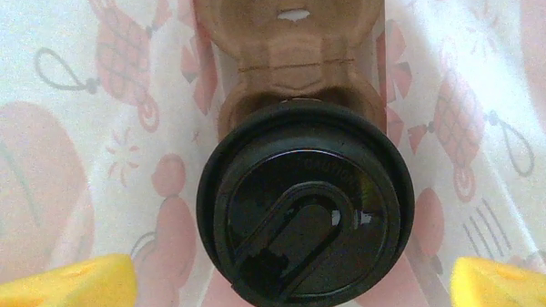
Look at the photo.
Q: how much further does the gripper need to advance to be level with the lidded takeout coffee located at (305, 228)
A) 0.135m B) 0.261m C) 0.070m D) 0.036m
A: D
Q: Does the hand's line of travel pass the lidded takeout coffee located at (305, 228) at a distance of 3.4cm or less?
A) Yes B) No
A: A
